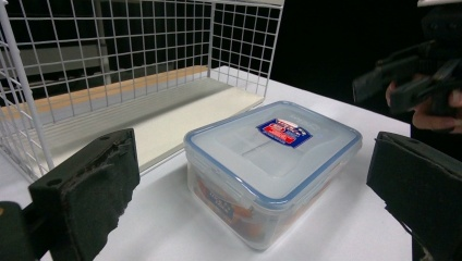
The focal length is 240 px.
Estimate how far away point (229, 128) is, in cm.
25.9
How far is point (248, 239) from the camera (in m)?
0.212
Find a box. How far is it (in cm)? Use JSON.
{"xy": [267, 154], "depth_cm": 22.8}
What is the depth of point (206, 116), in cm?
39.3
